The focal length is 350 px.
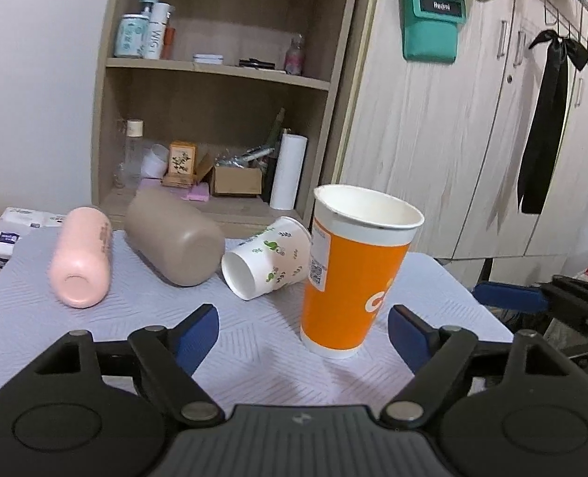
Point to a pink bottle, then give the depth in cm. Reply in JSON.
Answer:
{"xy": [83, 263], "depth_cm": 25.4}

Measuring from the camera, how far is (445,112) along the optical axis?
0.678 m

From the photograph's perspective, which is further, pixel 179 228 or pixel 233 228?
pixel 233 228

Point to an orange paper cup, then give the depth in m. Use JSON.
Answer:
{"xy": [349, 275], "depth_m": 0.247}

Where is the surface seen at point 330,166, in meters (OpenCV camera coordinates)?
(0.076, -0.152, 0.720)

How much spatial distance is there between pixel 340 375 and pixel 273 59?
0.845 metres

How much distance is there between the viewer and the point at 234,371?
256 mm

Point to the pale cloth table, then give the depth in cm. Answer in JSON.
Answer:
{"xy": [15, 330], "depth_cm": 22.0}

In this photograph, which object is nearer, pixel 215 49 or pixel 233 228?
pixel 233 228

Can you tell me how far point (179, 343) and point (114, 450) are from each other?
0.059 meters

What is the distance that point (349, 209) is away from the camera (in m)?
0.285

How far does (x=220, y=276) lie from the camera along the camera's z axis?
372mm

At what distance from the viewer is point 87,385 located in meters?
0.062

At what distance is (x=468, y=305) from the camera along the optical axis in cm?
41.1

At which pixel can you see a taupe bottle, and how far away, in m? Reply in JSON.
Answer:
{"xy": [176, 237], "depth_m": 0.311}

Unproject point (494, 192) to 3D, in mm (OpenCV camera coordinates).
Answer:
(532, -120, 813)

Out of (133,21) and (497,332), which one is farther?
(133,21)

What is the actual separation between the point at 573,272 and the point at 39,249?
163.5 cm

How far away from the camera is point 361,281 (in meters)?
0.249

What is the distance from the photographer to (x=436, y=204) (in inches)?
30.69

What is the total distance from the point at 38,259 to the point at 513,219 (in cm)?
109.8

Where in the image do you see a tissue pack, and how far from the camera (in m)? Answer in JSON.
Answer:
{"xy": [15, 230], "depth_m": 0.689}
